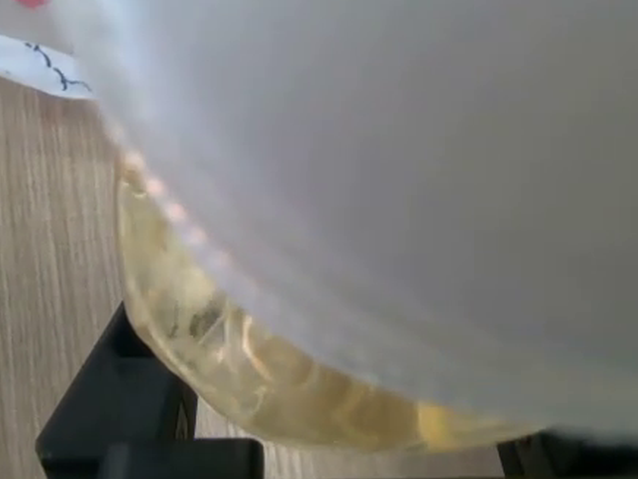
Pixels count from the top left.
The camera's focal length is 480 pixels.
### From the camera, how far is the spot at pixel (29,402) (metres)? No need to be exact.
The depth is 0.22 metres.

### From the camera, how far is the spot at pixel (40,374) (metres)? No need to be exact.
The depth is 0.23 metres.

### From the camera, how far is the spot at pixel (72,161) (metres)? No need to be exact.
The depth is 0.26 metres.

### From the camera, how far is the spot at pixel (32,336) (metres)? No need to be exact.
The depth is 0.23 metres.

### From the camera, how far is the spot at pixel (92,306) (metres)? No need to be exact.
The depth is 0.25 metres.

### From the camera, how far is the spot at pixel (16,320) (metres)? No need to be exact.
The depth is 0.23 metres.

